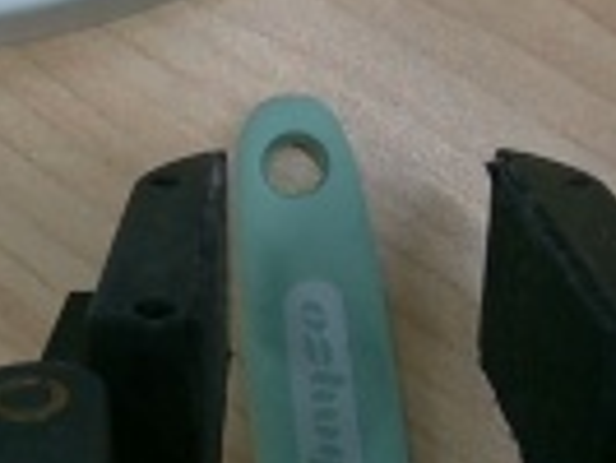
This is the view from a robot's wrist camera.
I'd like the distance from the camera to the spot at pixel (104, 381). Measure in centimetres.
7.3 cm or so.
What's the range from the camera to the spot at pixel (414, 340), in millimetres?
Depth: 129 mm.
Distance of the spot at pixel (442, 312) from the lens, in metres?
0.129 m, roughly.
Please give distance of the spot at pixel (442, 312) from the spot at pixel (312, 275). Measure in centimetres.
They're about 1.7 cm apart.
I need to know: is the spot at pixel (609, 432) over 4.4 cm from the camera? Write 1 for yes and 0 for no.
1
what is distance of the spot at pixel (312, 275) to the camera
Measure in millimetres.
125 mm, roughly.
